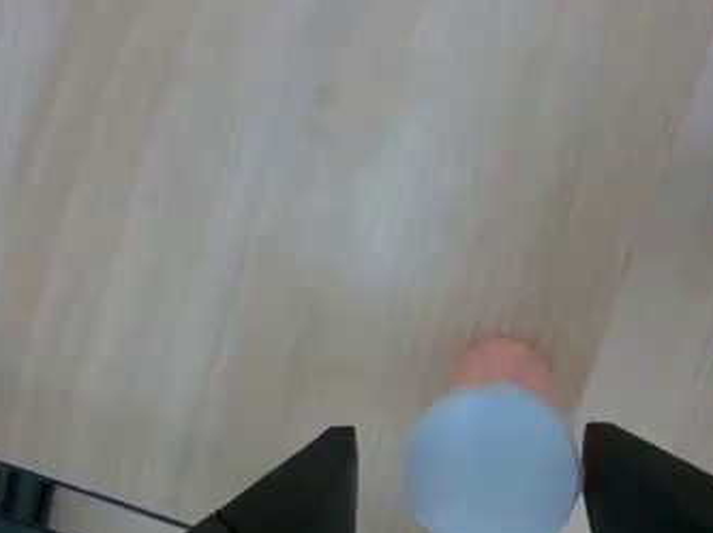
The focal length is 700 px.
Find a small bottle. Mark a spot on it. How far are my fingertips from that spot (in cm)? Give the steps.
Where the fingertips would meet: at (469, 458), depth: about 11.0 cm
Small bottle: at (493, 469), depth: about 9.9 cm
Forward = object depth - fingertip depth = 9.9 - 11.0 = -1.1 cm
Right of the fingertips: about 0.2 cm
Down from the fingertips: about 0.0 cm
Total distance = sqrt(forward^2 + right^2 + down^2) = sqrt((-1.1)^2 + 0.2^2 + 0.0^2) = 1.1 cm
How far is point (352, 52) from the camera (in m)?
0.152
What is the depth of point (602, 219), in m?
0.153
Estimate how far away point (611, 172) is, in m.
0.151
